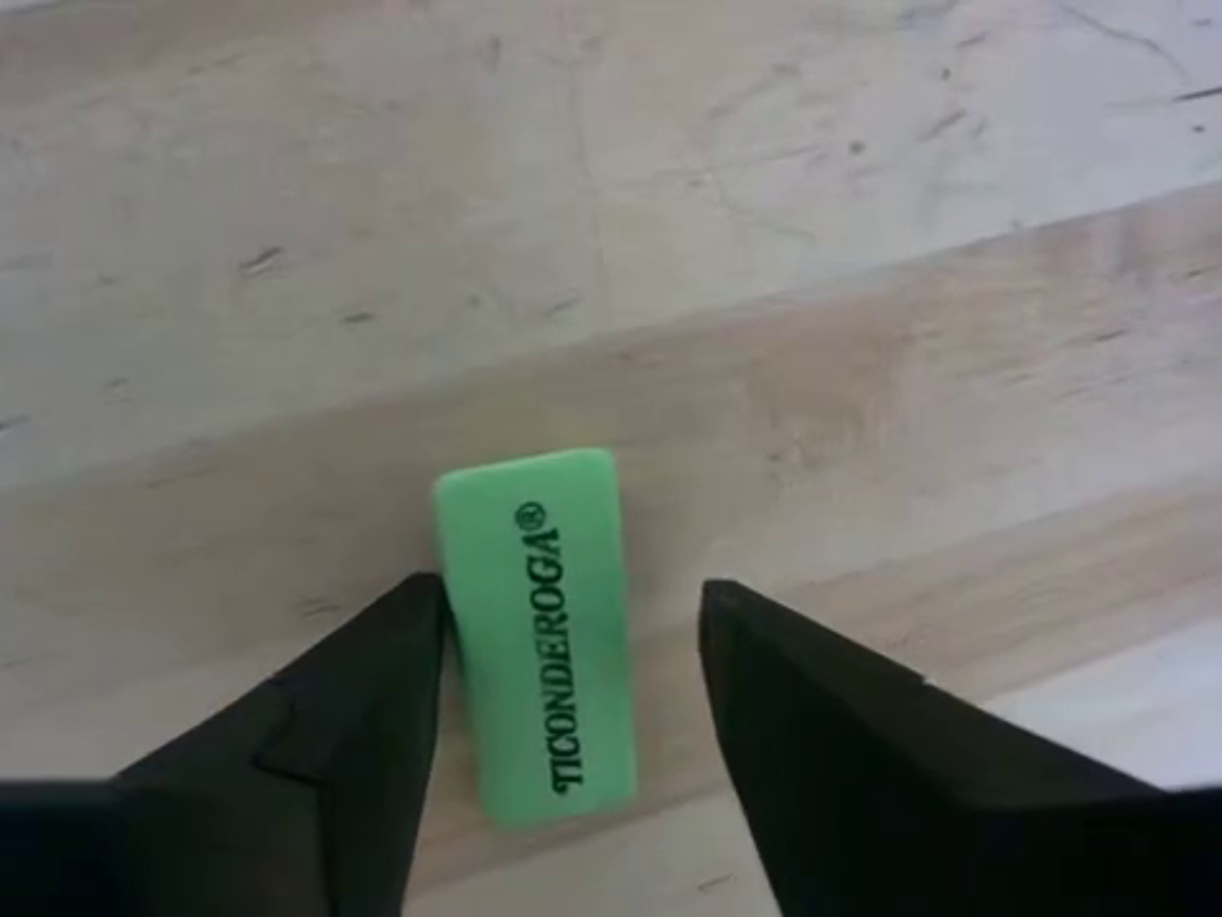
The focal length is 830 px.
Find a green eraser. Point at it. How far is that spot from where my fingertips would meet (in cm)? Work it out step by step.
Where the fingertips would meet: pixel (572, 610), depth ≈ 11.0 cm
Green eraser: pixel (540, 632), depth ≈ 10.2 cm
Ahead = object depth - fingertip depth = 10.2 - 11.0 = -0.8 cm
Right of the fingertips ≈ -0.5 cm
Down from the fingertips ≈ 0.2 cm
Straight-line distance = √(ahead² + right² + down²) = √((-0.8)² + (-0.5)² + 0.2²) = 1.0 cm
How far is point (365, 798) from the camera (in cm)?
7.0
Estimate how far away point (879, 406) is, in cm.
10.2
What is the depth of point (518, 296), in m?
0.09
